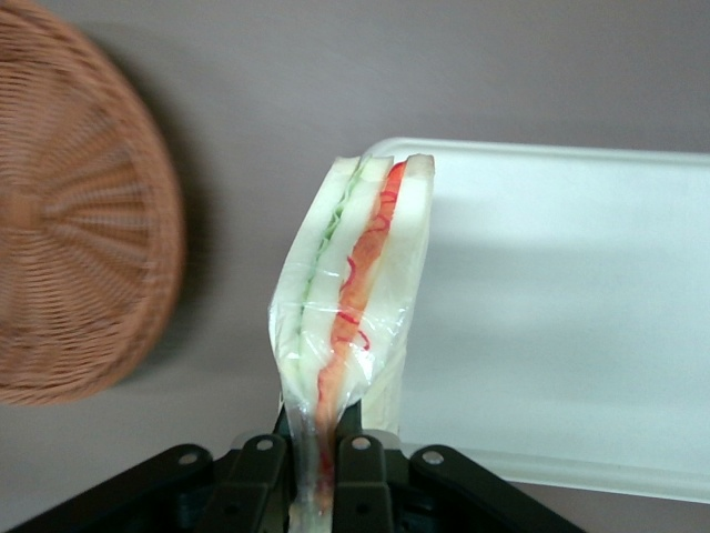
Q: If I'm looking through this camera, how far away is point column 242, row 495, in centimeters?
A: 9.0 centimeters.
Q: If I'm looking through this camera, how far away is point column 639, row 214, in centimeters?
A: 30.5 centimeters.
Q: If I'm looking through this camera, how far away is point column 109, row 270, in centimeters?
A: 34.1 centimeters.
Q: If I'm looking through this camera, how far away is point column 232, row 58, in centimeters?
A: 30.8 centimeters.
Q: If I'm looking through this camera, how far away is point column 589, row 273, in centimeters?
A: 31.8 centimeters.
